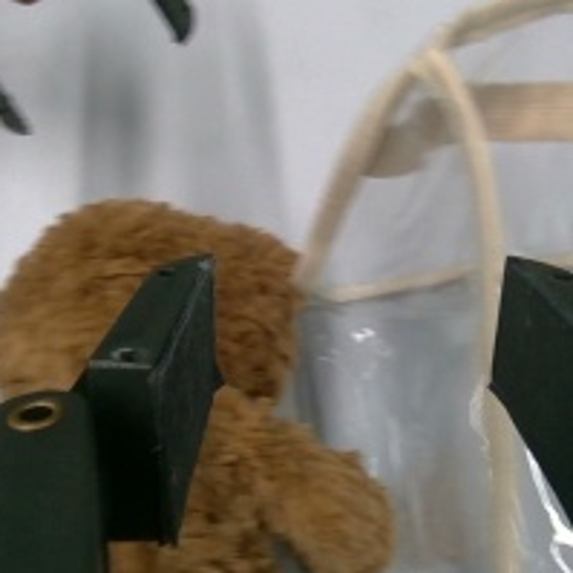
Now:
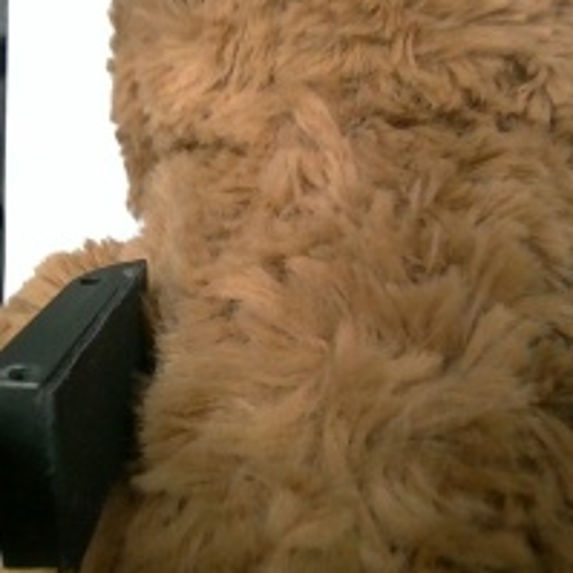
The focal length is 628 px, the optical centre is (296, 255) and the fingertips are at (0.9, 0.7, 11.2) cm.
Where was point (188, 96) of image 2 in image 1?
[18, 357]
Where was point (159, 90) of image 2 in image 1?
[6, 354]
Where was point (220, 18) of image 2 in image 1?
[31, 321]
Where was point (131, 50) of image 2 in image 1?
out of view
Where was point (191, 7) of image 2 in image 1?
[19, 316]
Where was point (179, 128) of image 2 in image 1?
[14, 372]
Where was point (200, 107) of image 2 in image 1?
[22, 362]
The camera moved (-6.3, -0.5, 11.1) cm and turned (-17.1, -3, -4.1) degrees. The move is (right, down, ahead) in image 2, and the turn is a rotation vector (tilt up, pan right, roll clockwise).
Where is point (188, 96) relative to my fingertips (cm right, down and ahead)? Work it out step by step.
Same point in image 1: (18, 357)
Lens distortion: small
With the camera's turn undone = (18, 357) rotated by (17.1, 3, 4.1) degrees = (57, 149)
Disparity in x = 57 - 188 = -131 px
Pixels from centre = 57 - 296 = -239 px
Depth = (focal length · move right - pixels from centre · move ahead) / disparity = (628 · (-6.3) - (-239) · 11.1) / (-131) = (-3956.4 - (-2652.9)) / (-131) = -1303.5 / (-131) = 10.0 cm
Right of the camera = (x - centre x) · depth / focal length = (188 - 296) · 10.0 / 628 = -1.7 cm
Down from the camera = (y - centre y) · depth / focal length = (96 - 255) · 10.0 / 628 = -2.5 cm
Offset = (right, down, depth) - fingertips = (-1.7, -2.5, 10.0) - (0.9, 0.7, 11.2) = (-2.6, -3.2, -1.2) cm
Between the fingers? no
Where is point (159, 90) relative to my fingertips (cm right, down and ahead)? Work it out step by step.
Same point in image 1: (6, 354)
Lens distortion: small
With the camera's turn undone = (6, 354) rotated by (17.1, 3, 4.1) degrees = (45, 146)
Disparity in x = 45 - 159 = -114 px
Pixels from centre = 45 - 296 = -251 px
Depth = (focal length · move right - pixels from centre · move ahead) / disparity = (628 · (-6.3) - (-251) · 11.1) / (-114) = (-3956.4 - (-2786.1)) / (-114) = -1170.3 / (-114) = 10.3 cm
Right of the camera = (x - centre x) · depth / focal length = (159 - 296) · 10.3 / 628 = -2.2 cm
Down from the camera = (y - centre y) · depth / focal length = (90 - 255) · 10.3 / 628 = -2.7 cm
Offset = (right, down, depth) - fingertips = (-2.2, -2.7, 10.3) - (0.9, 0.7, 11.2) = (-3.1, -3.4, -0.9) cm
Between the fingers? no
